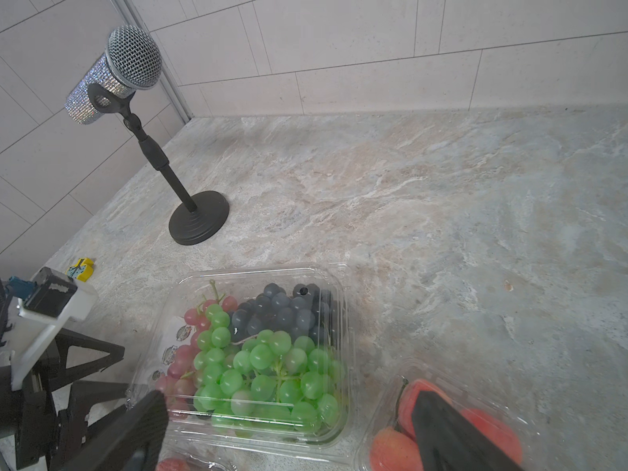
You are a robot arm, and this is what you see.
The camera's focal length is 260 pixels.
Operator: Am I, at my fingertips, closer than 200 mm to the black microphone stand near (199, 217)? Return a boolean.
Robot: false
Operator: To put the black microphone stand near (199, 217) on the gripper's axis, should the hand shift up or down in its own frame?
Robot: down
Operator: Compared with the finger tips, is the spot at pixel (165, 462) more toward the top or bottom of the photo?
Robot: bottom
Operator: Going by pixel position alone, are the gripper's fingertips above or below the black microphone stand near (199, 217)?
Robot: below
